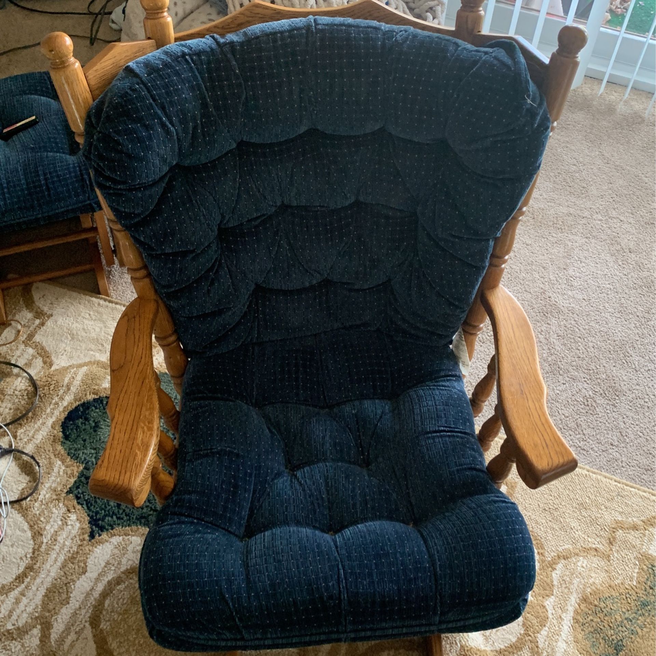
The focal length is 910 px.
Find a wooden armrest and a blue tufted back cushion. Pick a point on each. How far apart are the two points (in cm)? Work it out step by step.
Wooden armrest: pixel (130, 410), depth ≈ 117.0 cm
Blue tufted back cushion: pixel (317, 175), depth ≈ 127.5 cm
Offset in the image plane ≈ 40.0 cm
Depth offset = 127.5 - 117.0 = 10.5 cm
Straight-line distance = sqrt(offset in the image plane^2 + depth offset^2) = sqrt(40.0^2 + 10.5^2) = 41.4 cm
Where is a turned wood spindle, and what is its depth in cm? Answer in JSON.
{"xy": [556, 104], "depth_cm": 116.4}
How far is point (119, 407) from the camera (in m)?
1.17
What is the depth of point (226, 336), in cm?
137.3
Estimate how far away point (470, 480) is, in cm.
122.7
